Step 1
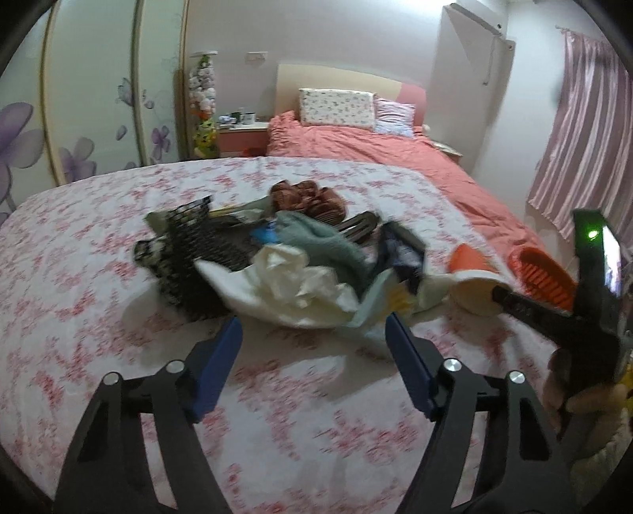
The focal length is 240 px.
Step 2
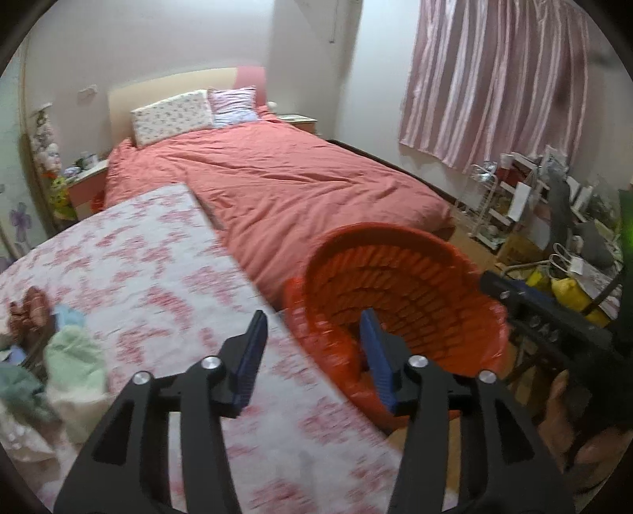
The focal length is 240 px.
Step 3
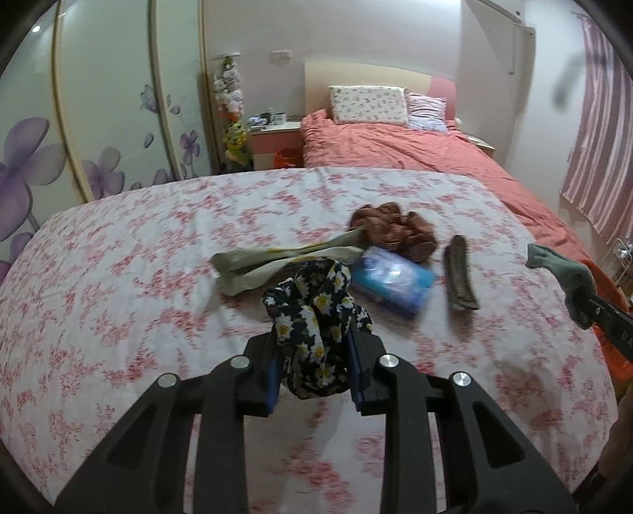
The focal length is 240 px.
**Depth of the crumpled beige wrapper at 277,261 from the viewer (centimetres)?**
Looks like 20.3 cm.

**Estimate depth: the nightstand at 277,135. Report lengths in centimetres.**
The nightstand at 277,135 sits about 171.2 cm away.

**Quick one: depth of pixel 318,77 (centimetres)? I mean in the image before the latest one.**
222.8 cm from the camera.

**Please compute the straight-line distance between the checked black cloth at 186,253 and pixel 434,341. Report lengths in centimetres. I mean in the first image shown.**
Looks like 21.5 cm.

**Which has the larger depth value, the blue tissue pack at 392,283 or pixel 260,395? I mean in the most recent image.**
It would be the blue tissue pack at 392,283.

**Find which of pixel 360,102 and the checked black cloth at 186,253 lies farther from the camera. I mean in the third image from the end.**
Pixel 360,102 is the farther one.

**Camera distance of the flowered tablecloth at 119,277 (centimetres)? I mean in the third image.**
It's 22.7 cm away.

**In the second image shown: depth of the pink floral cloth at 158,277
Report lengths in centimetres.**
The camera is 22.2 cm from the pink floral cloth at 158,277.

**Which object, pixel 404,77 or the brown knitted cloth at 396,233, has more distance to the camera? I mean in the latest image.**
Pixel 404,77 is farther.

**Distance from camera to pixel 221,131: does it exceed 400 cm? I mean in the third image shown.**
no

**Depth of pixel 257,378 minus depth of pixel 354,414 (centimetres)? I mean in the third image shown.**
Close to -7.1 cm.

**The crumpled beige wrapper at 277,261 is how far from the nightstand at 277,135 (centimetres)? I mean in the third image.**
It's about 181.2 cm.

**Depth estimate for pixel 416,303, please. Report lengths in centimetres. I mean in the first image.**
It's roughly 20.2 cm from the lens.

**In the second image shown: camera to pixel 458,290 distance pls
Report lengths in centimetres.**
That's 31.4 cm.

